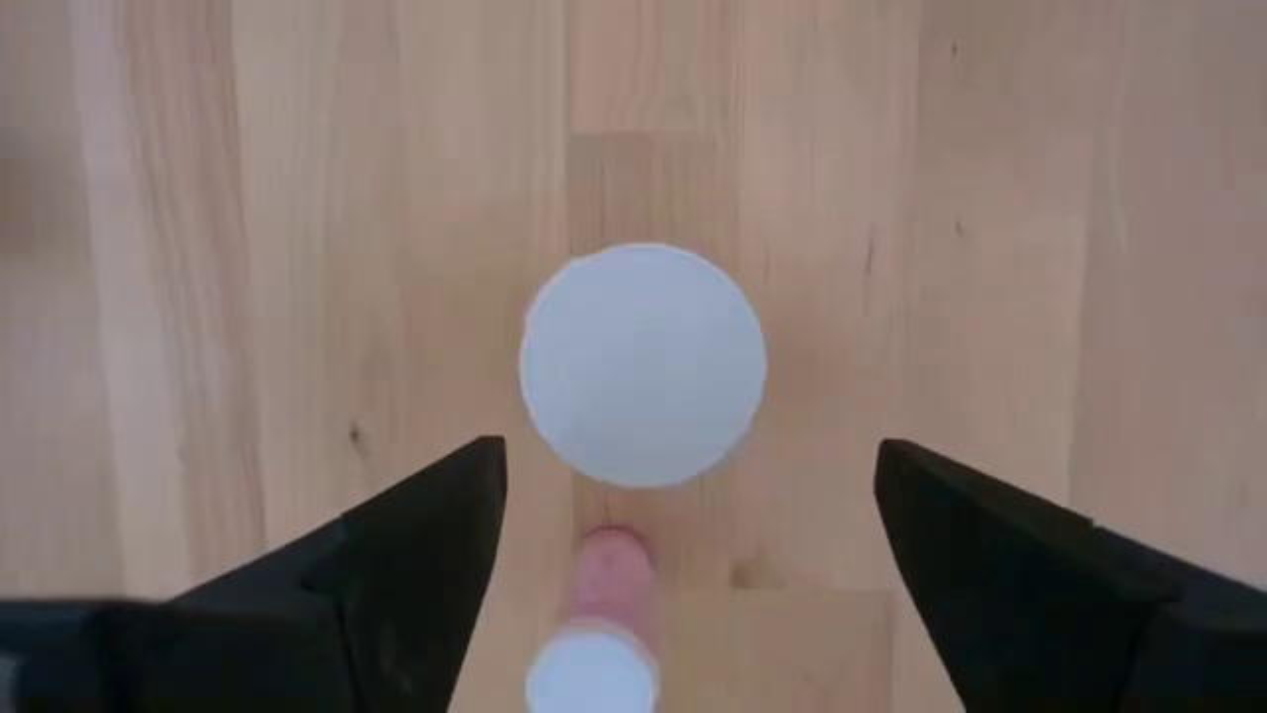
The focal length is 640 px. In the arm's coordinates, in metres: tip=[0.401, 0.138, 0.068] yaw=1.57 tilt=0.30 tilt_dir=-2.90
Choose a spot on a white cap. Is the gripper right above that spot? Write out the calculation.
White cap: at (644, 345)
Where the gripper would land: (691, 454)
Error right in the image ≈ -0.008 m
Error up in the image ≈ 0.019 m
Image right, in the arm's axes = (cos(yaw), sin(yaw)) = (cos(1.57), sin(1.57)) = (0.001, 1.000)
Image up, in the arm's axes = (-sin(yaw), cos(yaw)) = (-1.000, 0.001)
Move = error right * image right + error up * image up = -0.008 * (0.001, 1.000) + 0.019 * (-1.000, 0.001) = (-0.019, -0.008) m
Goal = tip + move = (0.401, 0.138) + (-0.019, -0.008) = (0.382, 0.130) m
Distance to move = sqrt((-0.019)^2 + (-0.008)^2) = 0.021 m
Lined up (within 0.02 m)? 0.021 >= 0.02, so no
